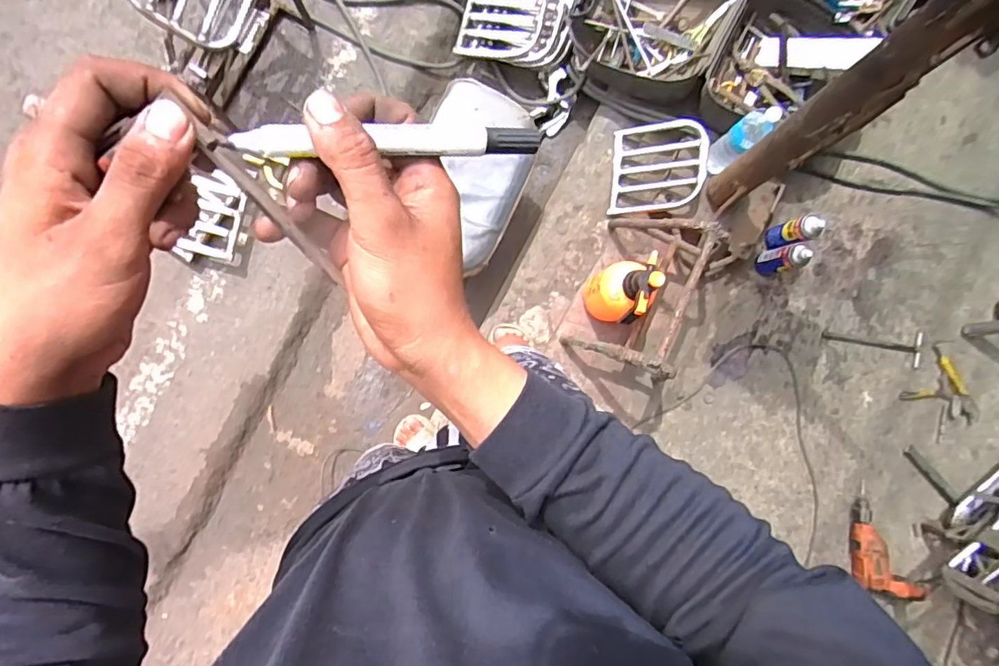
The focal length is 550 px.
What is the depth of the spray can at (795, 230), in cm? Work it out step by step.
Edges: (763, 238), (826, 223)
Real size ≈ 17.3 cm
Size in the image = √((826 − 763)² + (238 − 223)²) = 65 px
Depth = focal length × real size / size in the image = 550 × 17.3 / 65 = 146.4 cm
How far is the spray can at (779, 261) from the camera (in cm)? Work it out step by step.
Edges: (753, 266), (813, 251)
Real size ≈ 16.3 cm
Size in the image = √((813 − 753)² + (266 − 251)²) = 62 px
Depth = focal length × real size / size in the image = 550 × 16.3 / 62 = 144.6 cm
